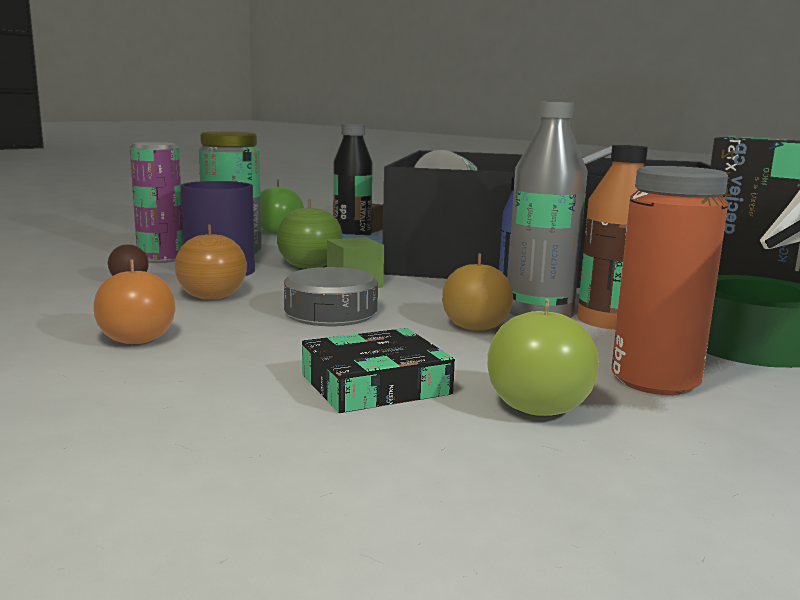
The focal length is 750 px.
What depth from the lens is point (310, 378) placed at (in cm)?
52.1

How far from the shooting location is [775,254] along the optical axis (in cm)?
67.5

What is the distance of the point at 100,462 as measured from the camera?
40.7 cm

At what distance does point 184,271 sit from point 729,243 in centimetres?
50.9

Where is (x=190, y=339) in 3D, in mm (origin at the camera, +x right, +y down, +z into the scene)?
(-170, 32, 608)

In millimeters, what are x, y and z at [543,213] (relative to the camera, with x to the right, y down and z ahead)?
(127, -76, 660)

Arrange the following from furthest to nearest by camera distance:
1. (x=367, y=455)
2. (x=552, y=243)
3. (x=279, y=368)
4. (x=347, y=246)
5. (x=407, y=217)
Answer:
(x=407, y=217) → (x=347, y=246) → (x=552, y=243) → (x=279, y=368) → (x=367, y=455)

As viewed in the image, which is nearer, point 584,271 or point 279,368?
point 279,368

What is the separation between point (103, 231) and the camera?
1.042 m

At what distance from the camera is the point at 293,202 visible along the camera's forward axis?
1.028m

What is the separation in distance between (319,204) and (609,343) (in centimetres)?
81.1

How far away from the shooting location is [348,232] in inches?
38.38

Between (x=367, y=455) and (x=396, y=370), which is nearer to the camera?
(x=367, y=455)

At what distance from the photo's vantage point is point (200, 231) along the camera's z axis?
0.787 meters

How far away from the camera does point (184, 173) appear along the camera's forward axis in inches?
69.28

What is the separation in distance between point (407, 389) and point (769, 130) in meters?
2.717

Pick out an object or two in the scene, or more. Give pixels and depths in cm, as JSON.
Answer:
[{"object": "can", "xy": [330, 296], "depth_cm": 64.1}, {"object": "jar", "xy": [669, 278], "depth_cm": 49.5}]

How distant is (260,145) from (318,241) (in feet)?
6.464
